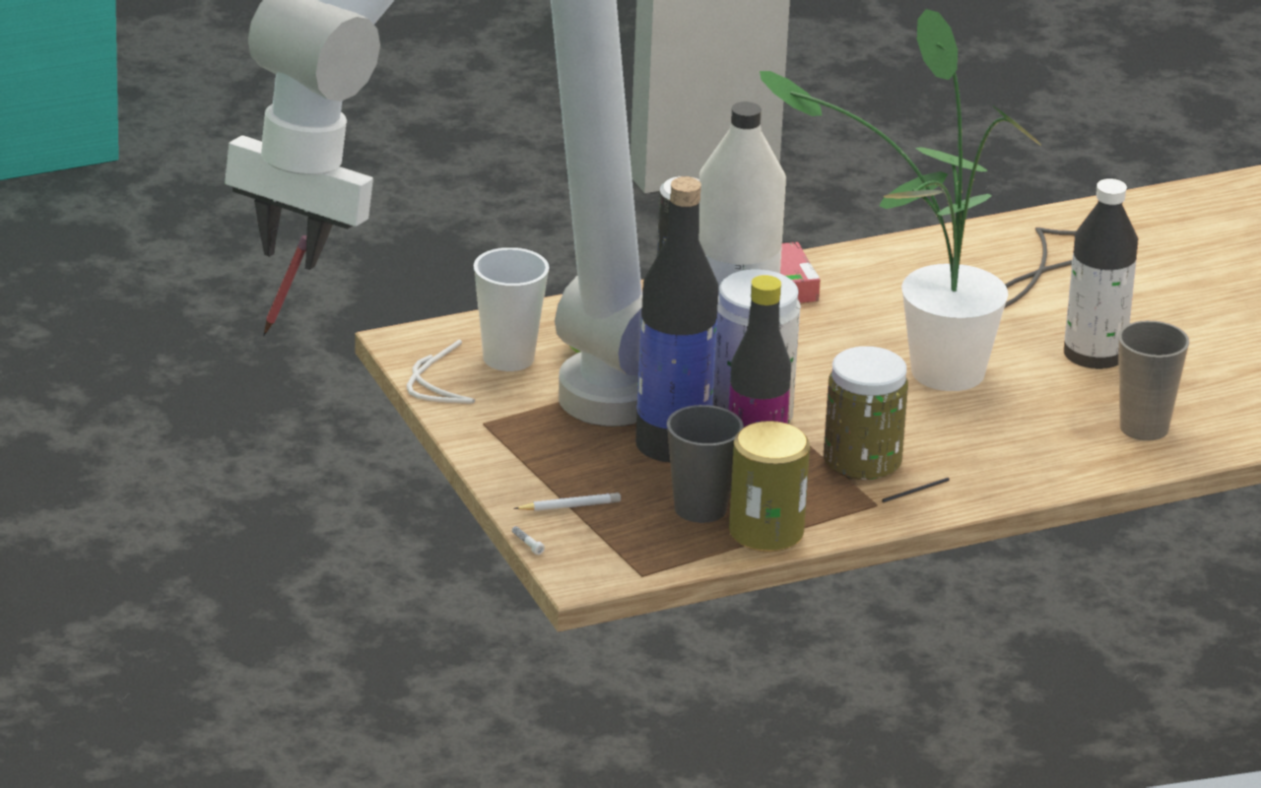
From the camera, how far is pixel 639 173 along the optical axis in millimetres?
7108

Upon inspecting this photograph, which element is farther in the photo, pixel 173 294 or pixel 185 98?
pixel 185 98

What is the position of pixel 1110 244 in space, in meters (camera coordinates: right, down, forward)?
(0.497, -0.154, 5.059)

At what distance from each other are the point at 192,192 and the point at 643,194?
25.71 inches

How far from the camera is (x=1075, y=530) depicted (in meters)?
6.39

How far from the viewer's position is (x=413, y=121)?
727.1cm

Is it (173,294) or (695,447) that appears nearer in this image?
(695,447)

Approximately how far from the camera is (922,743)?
5.97 metres

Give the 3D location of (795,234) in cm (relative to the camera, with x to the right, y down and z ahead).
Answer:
(23.7, -22.8, 702.4)

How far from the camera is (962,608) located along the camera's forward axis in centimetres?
622.1

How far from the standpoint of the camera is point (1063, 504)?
490.8 centimetres

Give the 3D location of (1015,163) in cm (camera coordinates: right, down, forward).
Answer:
(56.9, -34.1, 723.2)

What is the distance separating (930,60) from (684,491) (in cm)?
50.9

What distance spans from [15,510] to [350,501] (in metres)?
0.43

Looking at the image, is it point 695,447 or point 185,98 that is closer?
point 695,447

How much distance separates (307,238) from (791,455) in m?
0.55

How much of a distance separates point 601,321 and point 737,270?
0.15 meters

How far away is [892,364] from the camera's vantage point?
4897mm

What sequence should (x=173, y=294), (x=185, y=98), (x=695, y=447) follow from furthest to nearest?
(x=185, y=98) > (x=173, y=294) > (x=695, y=447)

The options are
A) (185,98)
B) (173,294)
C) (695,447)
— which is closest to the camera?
(695,447)

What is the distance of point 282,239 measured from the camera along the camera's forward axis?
22.822 ft

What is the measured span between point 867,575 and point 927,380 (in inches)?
47.91

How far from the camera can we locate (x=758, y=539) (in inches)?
188.82
